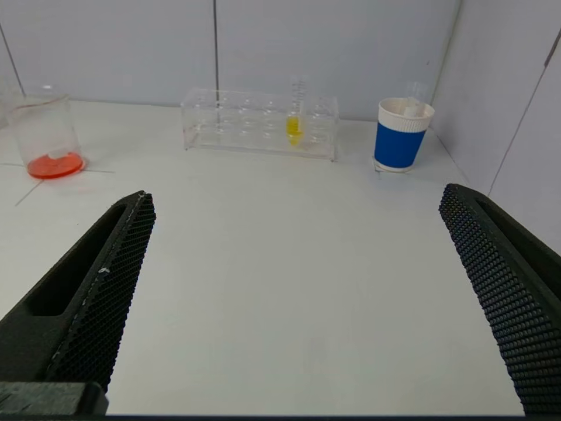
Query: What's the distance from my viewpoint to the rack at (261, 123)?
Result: 61.5 centimetres
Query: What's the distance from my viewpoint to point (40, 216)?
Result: 43.8 centimetres
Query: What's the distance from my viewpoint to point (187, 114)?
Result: 57.9 centimetres
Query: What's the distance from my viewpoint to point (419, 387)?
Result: 29.5 centimetres
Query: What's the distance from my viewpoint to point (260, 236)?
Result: 43.3 centimetres
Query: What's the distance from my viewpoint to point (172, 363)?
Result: 29.7 centimetres
